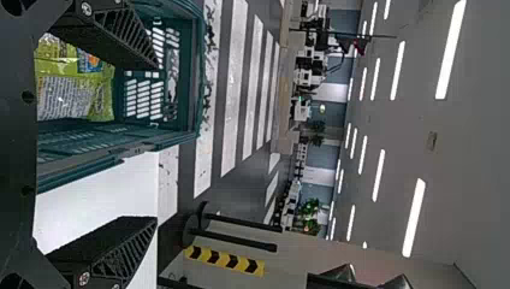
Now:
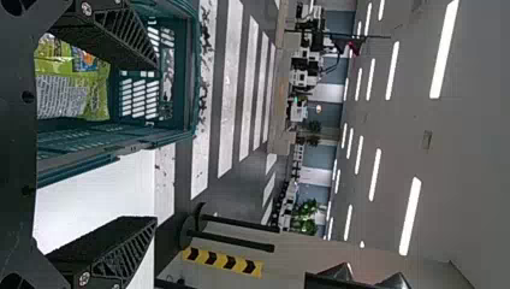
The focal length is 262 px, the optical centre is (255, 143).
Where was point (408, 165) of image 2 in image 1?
[413, 166]
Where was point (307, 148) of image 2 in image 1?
[310, 148]
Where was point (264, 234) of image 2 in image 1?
[266, 233]
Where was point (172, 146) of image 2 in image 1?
[176, 145]
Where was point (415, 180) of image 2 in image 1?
[419, 181]
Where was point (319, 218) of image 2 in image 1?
[321, 218]
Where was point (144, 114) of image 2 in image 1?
[149, 115]
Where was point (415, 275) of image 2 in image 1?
[418, 277]
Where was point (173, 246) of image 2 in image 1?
[176, 244]
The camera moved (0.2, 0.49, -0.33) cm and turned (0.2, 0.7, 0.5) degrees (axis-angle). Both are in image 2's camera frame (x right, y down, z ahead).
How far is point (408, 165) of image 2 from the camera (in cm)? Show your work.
Same point in image 1: (413, 166)
Lens distortion: small
Without the rotation = (413, 166) rotated by (-0.2, -0.7, -0.5) degrees = (409, 165)
Parallax in x = 409 - 408 = 1 px, too small to triangulate
Depth ≈ 420.4 cm
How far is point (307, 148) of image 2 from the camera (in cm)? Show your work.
Same point in image 1: (310, 148)
Lens distortion: small
Without the rotation = (310, 148) rotated by (-0.2, -0.7, -0.5) degrees = (307, 148)
Parallax in x = 307 - 307 = 0 px, too small to triangulate
Depth ≈ 1425.4 cm
